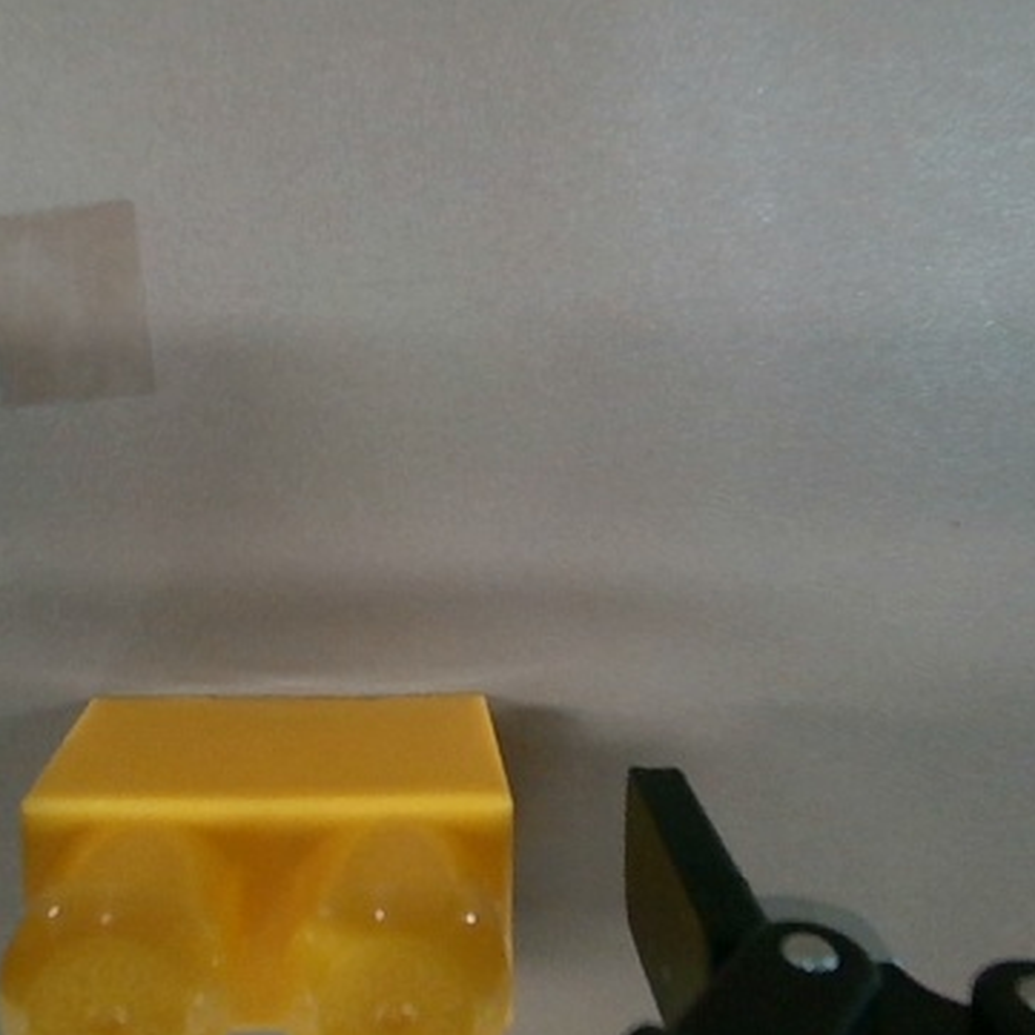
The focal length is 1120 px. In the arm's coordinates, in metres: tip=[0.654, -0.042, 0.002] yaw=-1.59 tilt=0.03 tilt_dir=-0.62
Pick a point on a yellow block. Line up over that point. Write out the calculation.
Yellow block: pixel (273, 878)
Spot straight below the gripper: (303, 793)
Gap right in the picture ≈ -0.002 m
Gap up in the picture ≈ -0.001 m
Picture right, in the arm's axes = (cos(yaw), sin(yaw)) = (cos(-1.59), sin(-1.59)) = (-0.019, -1.000)
Picture up, in the arm's axes = (-sin(yaw), cos(yaw)) = (1.000, -0.019)
Move = gap right × picture right + gap up × picture up = -0.002 × (-0.019, -1.000) + (-0.001) × (1.000, -0.019) = (-0.001, 0.002) m
Goal = tip + move = (0.654, -0.042) + (-0.001, 0.002) = (0.653, -0.040) m
Distance to move = √((-0.001)² + 0.002²) = 0.002 m
Lined up before moving (within 0.02 m)? 0.002 < 0.02, so yes
